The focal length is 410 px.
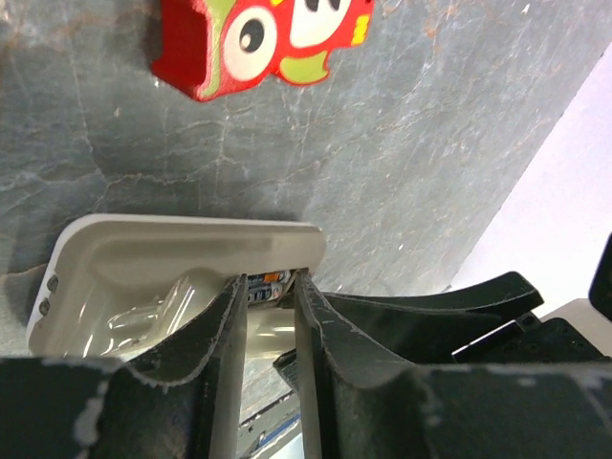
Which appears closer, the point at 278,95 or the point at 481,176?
the point at 278,95

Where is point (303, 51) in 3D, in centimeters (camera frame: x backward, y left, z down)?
(-11.7, 0.1, -5.1)

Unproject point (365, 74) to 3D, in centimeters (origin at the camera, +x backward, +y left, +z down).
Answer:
(-18.3, -2.6, -6.8)

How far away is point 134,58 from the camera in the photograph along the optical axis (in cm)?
9.9

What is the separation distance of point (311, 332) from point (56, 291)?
0.08 m

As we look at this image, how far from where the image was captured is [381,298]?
0.666ft

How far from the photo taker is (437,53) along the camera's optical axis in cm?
22.7

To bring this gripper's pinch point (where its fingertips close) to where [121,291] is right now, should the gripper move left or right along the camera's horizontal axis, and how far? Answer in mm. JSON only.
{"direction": "left", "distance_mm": 47}

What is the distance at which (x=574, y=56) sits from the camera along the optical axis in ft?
1.69

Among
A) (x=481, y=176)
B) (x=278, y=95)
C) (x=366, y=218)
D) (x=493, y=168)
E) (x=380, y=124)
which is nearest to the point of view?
(x=278, y=95)

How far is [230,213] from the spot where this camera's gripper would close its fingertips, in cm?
3.4

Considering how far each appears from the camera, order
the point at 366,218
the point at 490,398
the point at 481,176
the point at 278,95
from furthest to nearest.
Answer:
the point at 481,176 > the point at 366,218 > the point at 278,95 > the point at 490,398

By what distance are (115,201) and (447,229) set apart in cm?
45.8

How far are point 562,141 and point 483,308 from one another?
0.67 meters

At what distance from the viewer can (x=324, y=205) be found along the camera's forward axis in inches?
8.78

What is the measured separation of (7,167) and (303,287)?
87 millimetres

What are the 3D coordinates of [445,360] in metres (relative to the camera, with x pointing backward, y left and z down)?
(-0.208, -0.068, 0.065)

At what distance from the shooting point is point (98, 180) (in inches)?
4.29

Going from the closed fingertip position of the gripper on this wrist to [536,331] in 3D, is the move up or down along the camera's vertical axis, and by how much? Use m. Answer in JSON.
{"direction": "down", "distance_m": 0.028}

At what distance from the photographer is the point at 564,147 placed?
0.74 metres

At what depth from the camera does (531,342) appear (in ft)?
0.64

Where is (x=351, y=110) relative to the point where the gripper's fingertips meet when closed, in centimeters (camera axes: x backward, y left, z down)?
(-4.2, -3.4, -7.4)

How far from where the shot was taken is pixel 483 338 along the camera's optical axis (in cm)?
20.6

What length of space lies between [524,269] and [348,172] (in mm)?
687

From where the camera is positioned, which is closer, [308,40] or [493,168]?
[308,40]

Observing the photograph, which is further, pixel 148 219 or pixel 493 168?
pixel 493 168

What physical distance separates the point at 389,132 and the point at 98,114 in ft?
0.56
